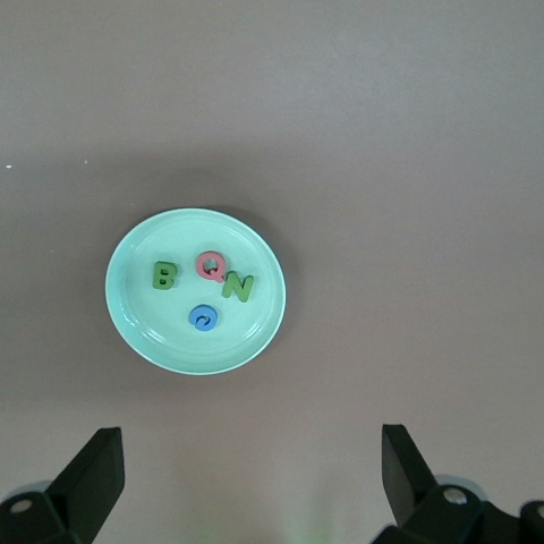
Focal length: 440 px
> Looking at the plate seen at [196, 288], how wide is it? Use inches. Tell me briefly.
Width-wise, the plate seen at [196, 288] comes in at 7.7 in.
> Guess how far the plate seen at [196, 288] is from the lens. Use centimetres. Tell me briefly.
The distance from the camera to the plate seen at [196, 288] is 50.5 cm.
